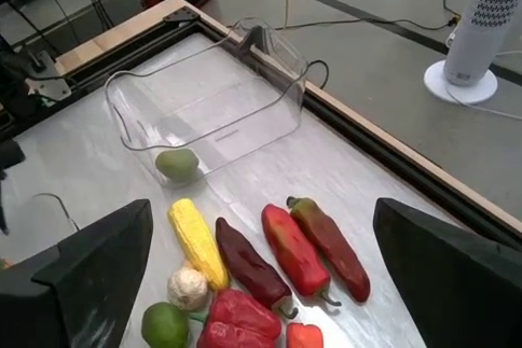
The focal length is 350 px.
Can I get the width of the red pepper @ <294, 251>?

The red pepper @ <294, 251>: about 0.040 m.

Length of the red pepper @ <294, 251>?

Around 0.124 m long.

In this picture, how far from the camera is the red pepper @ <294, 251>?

Roughly 0.382 m from the viewpoint.

